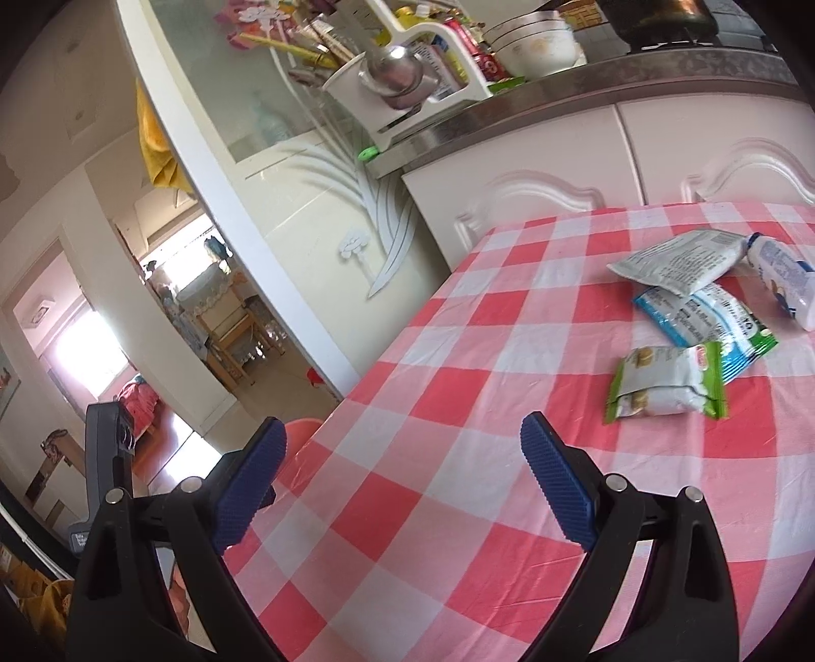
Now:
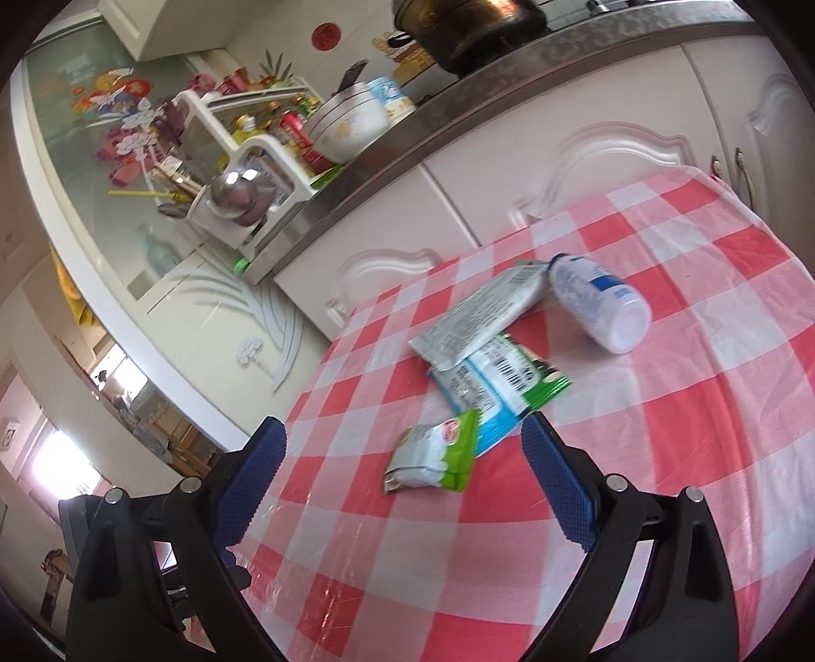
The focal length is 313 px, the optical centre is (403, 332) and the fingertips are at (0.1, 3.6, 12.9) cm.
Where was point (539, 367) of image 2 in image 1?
[755, 320]
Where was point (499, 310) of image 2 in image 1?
[716, 259]
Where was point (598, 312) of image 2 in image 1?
[805, 287]
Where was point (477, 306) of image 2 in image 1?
[690, 250]
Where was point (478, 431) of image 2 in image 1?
[720, 363]
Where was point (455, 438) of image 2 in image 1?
[705, 365]
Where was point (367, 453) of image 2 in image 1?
[564, 373]
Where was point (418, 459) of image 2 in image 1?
[682, 377]
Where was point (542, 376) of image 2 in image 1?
[759, 329]
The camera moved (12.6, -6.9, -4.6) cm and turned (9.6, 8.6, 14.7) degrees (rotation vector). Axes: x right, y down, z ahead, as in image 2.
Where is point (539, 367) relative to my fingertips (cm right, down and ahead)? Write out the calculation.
Match in image 1: (755, 320)
Lens distortion: too large to triangulate
Depth ~ 19.1 cm
Right of the camera ~ 9.0 cm
Down from the camera ~ 2.3 cm
From the fingertips = (right, down, depth) - fingertips = (9.0, 2.3, 19.1) - (0.1, 3.6, 12.9) = (8.9, -1.3, 6.2) cm
Between the fingers? no
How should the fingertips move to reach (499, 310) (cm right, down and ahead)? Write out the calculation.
Match in image 1: (716, 259)
Lens distortion: too large to triangulate
Depth ~ 23.5 cm
Right of the camera ~ 7.5 cm
Down from the camera ~ -1.7 cm
From the fingertips = (right, down, depth) - fingertips = (7.5, -1.7, 23.5) - (0.1, 3.6, 12.9) = (7.4, -5.3, 10.6) cm
Between the fingers? no
